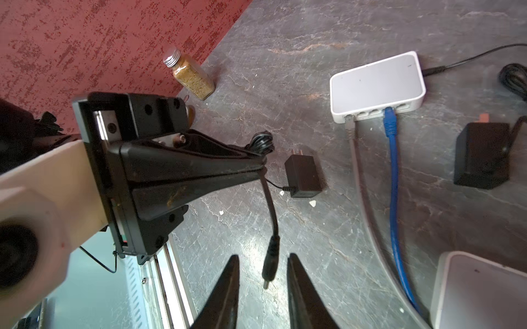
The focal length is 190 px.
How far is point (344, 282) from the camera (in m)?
0.204
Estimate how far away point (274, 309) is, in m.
0.228
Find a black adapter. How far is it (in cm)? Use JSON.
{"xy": [300, 168], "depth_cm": 24.5}
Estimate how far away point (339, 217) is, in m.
0.230
